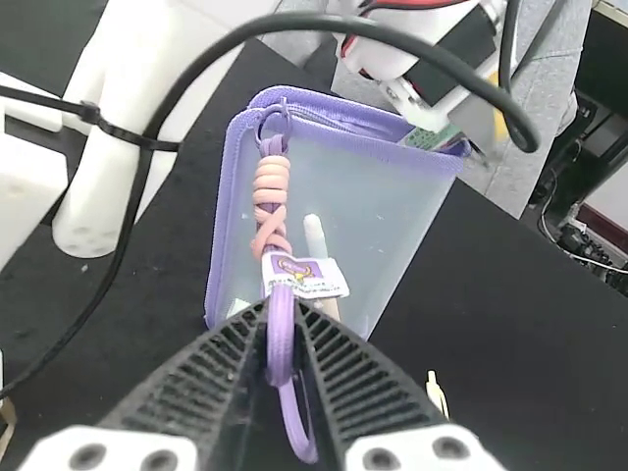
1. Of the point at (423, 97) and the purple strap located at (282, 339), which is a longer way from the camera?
The point at (423, 97)
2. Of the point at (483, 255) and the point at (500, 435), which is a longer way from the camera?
The point at (483, 255)
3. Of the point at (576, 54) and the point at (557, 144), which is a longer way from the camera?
The point at (557, 144)
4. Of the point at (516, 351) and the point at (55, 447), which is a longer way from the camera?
The point at (516, 351)
